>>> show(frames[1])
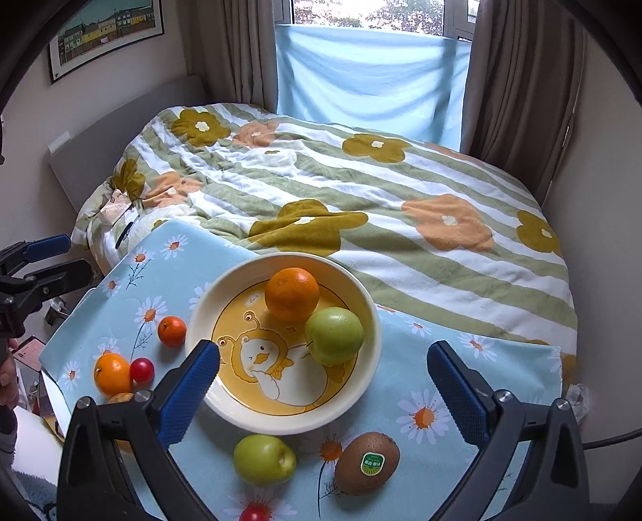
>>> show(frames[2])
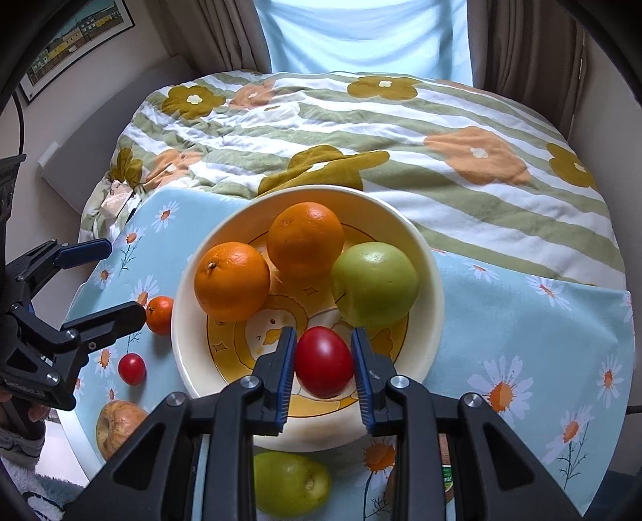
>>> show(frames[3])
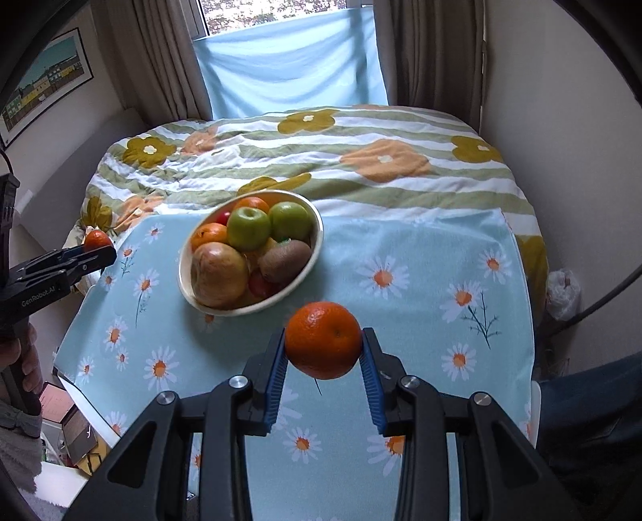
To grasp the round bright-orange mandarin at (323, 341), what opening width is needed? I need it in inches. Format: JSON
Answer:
{"value_in": 1.3}
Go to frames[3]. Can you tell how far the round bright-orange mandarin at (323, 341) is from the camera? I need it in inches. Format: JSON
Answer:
{"value_in": 4.0}
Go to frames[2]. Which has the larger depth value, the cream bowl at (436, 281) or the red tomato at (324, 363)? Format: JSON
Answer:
{"value": "cream bowl"}
